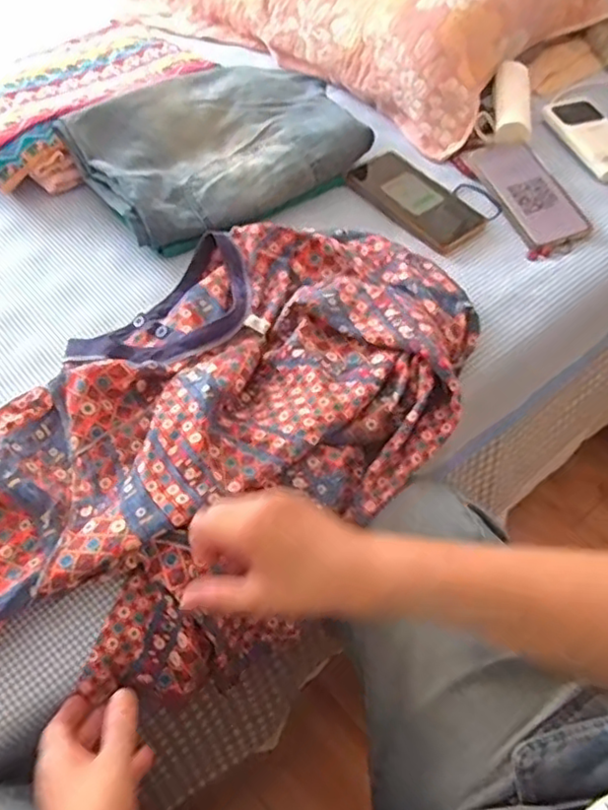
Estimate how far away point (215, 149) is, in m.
0.755
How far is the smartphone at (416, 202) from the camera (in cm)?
77.3
